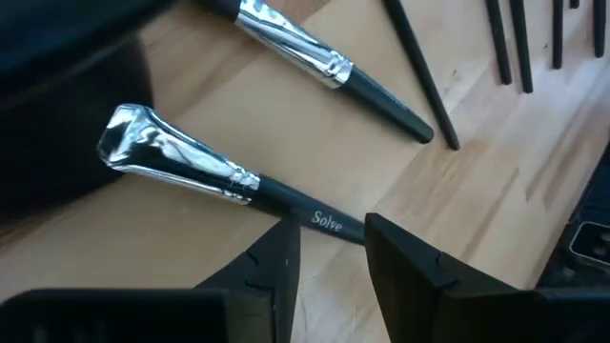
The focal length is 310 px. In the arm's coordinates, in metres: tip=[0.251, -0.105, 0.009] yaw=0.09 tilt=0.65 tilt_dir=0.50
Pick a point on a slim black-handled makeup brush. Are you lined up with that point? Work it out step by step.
Slim black-handled makeup brush: pixel (265, 24)
Spot straight below the gripper: (309, 219)
Gap right in the image: about -0.019 m
Gap up in the image: about 0.069 m
Image right, in the arm's axes = (cos(yaw), sin(yaw)) = (cos(0.09), sin(0.09)) = (0.996, 0.090)
Image up, in the arm's axes = (-sin(yaw), cos(yaw)) = (-0.090, 0.996)
Move = gap right * image right + gap up * image up = -0.019 * (0.996, 0.090) + 0.069 * (-0.090, 0.996) = (-0.025, 0.067) m
New position = tip + move = (0.251, -0.105) + (-0.025, 0.067) = (0.226, -0.038) m
Distance to move = sqrt((-0.025)^2 + 0.067^2) = 0.072 m
Lined up (within 0.02 m)? 0.072 >= 0.02, so no
